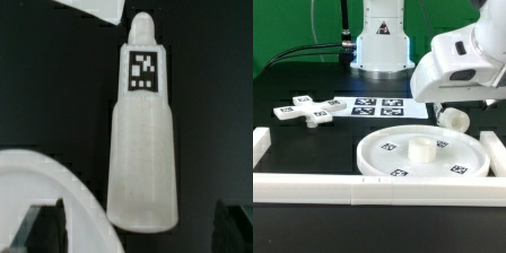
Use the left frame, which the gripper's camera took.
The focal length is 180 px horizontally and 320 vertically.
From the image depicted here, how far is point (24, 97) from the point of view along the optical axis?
15.4 centimetres

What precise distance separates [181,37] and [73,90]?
0.099 metres

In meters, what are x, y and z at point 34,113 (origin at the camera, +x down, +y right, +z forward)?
(-0.005, -0.079, 0.151)

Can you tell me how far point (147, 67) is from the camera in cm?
11.6

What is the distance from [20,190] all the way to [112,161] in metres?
0.081

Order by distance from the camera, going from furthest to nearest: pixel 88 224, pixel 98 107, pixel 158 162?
1. pixel 98 107
2. pixel 88 224
3. pixel 158 162

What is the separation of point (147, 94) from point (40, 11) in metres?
0.127

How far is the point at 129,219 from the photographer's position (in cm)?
9.7

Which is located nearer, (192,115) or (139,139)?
(139,139)

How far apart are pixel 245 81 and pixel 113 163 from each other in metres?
0.124

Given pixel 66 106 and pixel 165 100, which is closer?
pixel 165 100

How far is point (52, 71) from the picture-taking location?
15.9cm

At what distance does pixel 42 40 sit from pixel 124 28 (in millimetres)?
76

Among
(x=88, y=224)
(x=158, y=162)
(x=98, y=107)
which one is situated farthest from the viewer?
(x=98, y=107)

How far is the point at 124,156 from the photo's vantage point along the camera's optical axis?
0.098 metres

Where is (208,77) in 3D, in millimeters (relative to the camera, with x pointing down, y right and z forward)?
(-23, 69, 154)

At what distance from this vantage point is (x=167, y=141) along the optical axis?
0.337 ft

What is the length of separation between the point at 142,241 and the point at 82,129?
0.068 meters

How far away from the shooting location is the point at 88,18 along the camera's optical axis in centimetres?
16.9

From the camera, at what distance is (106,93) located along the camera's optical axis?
0.153 m

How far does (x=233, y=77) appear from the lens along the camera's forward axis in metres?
0.153

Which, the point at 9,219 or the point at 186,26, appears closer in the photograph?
the point at 9,219

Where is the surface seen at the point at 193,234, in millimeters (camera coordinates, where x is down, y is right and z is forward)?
(45, 47, 130)
